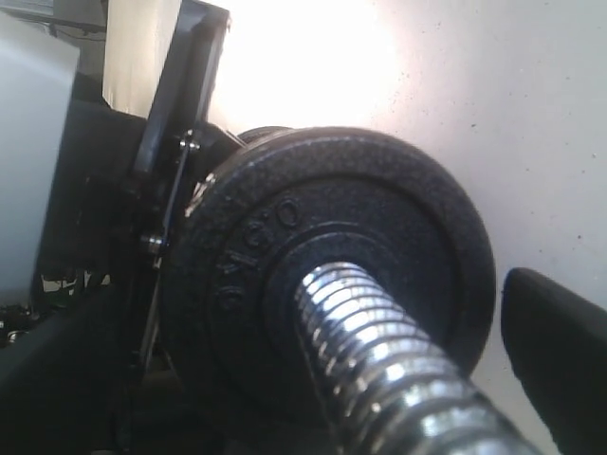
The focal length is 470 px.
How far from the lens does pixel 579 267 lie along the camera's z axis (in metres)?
0.148

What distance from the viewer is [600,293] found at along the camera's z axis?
0.142 meters

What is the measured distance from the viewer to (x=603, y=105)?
0.473 ft

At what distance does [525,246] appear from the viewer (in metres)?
0.164

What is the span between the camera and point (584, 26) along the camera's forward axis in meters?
0.150

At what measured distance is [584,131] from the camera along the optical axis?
14.9 cm

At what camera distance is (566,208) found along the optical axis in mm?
153
